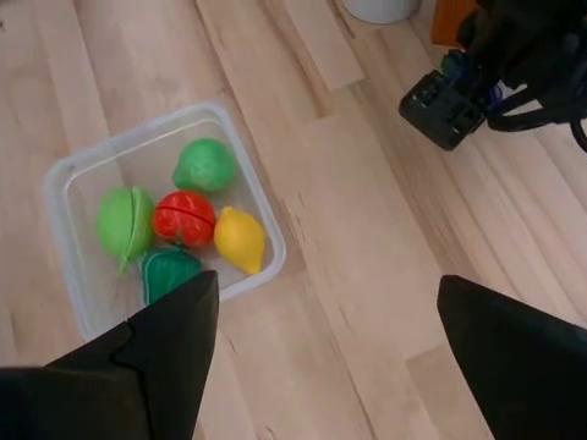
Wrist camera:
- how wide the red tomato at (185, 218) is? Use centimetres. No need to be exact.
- I'd estimate 5 cm.
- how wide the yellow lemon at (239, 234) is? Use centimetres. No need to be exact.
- I'd estimate 4 cm.
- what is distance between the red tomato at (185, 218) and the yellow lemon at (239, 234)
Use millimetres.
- ~46 mm
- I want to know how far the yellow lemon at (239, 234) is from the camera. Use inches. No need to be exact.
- I'd say 13 in.
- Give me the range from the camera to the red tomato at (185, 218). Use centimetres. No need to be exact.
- 33 cm from the camera.
